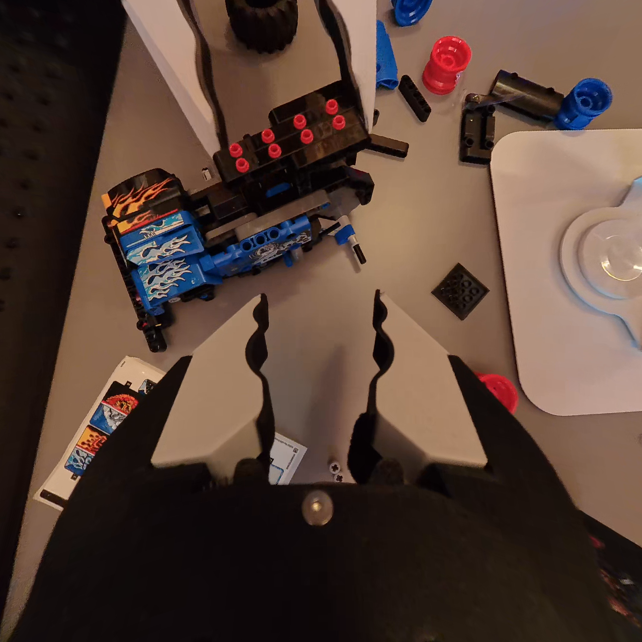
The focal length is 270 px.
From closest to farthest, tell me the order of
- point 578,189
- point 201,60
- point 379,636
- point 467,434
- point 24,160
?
1. point 379,636
2. point 467,434
3. point 201,60
4. point 24,160
5. point 578,189

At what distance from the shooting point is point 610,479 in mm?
194

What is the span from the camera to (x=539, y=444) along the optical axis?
0.643 feet

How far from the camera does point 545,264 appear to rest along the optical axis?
8.26 inches

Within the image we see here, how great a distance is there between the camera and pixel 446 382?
0.266ft

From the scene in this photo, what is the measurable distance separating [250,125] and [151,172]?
0.109 metres

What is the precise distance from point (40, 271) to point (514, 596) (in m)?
0.272

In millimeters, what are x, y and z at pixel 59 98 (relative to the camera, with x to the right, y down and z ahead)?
(-188, -160, 194)

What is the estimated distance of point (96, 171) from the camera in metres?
0.208

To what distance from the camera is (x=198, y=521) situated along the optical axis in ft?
0.155

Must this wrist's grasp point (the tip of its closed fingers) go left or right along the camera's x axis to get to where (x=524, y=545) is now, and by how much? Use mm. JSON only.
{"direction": "right", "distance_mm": 36}

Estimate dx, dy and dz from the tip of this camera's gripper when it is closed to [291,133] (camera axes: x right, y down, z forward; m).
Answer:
(-0.014, -0.071, -0.029)

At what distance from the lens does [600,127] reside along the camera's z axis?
0.753 ft

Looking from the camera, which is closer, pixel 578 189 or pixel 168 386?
pixel 168 386

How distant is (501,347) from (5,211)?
0.362 meters

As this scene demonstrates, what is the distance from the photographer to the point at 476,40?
0.773 feet

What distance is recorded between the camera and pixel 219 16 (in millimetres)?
229

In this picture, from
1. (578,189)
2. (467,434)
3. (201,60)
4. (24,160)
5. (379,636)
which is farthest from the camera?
(578,189)

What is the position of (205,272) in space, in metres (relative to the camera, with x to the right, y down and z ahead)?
(-0.063, -0.027, 0.147)

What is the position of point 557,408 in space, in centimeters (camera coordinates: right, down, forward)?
(17.2, 6.4, 19.6)

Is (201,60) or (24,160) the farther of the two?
(24,160)

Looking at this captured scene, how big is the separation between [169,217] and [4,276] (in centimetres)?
13.6

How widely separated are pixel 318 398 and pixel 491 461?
0.465 ft

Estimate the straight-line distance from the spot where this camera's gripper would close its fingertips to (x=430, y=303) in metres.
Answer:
0.100

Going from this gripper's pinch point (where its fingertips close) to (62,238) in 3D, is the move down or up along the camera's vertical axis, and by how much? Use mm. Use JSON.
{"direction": "up", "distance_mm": 44}

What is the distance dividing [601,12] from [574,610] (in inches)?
17.19
